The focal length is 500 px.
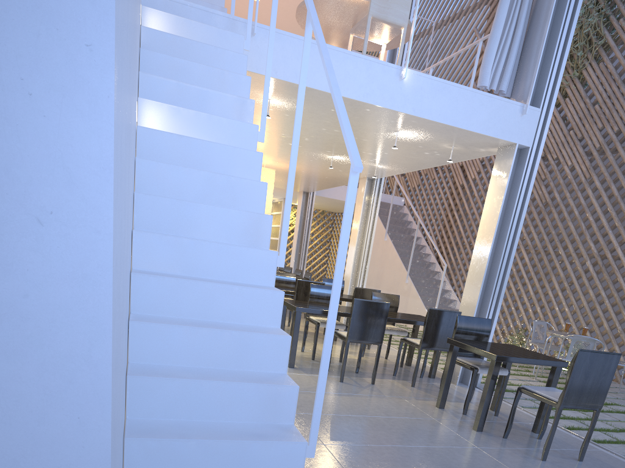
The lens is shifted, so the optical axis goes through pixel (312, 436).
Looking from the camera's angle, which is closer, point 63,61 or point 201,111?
point 63,61

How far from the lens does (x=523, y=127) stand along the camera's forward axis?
2.43 metres

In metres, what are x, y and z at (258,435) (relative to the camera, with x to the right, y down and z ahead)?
(-0.11, 0.00, 1.06)

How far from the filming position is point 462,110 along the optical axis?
232cm

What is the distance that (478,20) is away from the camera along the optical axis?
17.0ft

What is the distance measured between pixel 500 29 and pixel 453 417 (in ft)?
5.98

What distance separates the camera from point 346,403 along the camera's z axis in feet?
7.11

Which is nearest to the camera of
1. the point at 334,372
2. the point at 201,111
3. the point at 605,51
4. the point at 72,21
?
the point at 72,21

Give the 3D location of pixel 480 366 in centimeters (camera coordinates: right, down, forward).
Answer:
(74, -31, 222)

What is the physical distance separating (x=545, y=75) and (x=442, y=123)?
23.2 inches

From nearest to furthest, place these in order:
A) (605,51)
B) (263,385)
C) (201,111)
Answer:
(263,385) < (201,111) < (605,51)

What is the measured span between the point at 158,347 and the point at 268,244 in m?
0.51

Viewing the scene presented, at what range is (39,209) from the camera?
1.35ft

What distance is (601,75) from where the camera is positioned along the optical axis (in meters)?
3.93

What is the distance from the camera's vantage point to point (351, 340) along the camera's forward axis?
8.06 feet

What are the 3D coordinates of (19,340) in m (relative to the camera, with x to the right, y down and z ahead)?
(-0.26, -0.08, 0.44)

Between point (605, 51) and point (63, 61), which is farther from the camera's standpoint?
point (605, 51)

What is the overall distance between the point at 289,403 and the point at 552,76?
2.37 metres

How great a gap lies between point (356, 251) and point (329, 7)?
1.99 meters

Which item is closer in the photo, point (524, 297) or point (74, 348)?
point (74, 348)

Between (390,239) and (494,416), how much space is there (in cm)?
390

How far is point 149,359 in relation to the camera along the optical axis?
112 centimetres

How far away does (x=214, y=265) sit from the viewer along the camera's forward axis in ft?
4.25
